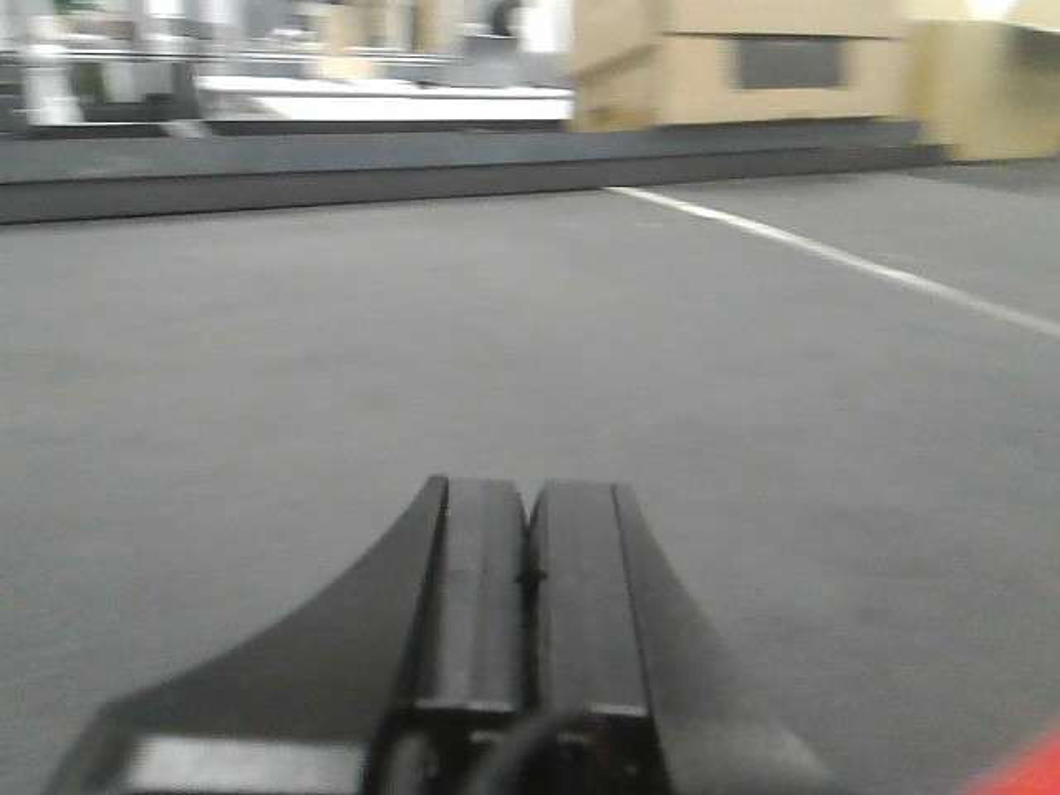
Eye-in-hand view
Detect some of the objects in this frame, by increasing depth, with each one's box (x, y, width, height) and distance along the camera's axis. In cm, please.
1. cardboard box: [573, 36, 333, 95], 113.8 cm
2. cardboard box: [911, 22, 149, 139], 145.7 cm

